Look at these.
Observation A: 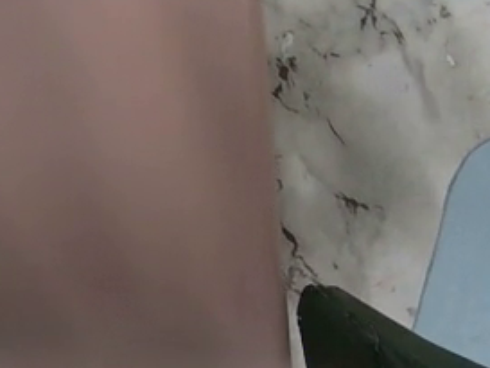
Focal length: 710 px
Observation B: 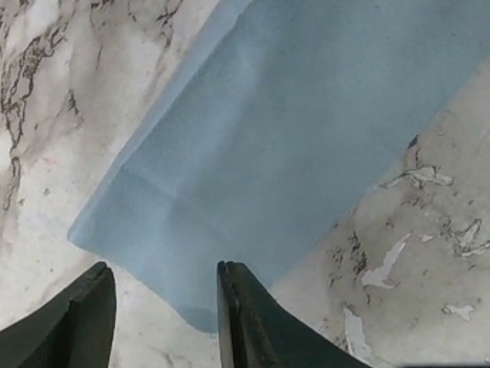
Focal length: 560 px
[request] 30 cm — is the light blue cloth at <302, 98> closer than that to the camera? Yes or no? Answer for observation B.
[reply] yes
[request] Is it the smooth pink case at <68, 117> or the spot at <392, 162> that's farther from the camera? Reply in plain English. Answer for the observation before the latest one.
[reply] The spot at <392, 162> is the more distant one.
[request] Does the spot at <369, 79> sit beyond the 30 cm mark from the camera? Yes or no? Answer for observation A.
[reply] no
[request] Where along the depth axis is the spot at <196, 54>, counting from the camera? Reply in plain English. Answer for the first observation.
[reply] The camera is 11.9 cm from the spot at <196, 54>.
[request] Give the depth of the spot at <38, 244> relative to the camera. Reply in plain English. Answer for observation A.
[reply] 12.9 cm or so.
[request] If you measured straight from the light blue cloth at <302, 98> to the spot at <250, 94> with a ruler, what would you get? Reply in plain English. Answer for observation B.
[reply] Roughly 1.5 cm.
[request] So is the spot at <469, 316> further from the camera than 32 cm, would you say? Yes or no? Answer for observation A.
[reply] no
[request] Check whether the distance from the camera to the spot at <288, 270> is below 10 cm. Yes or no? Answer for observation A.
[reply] no
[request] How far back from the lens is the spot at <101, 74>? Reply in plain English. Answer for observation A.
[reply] 11.8 cm or so.
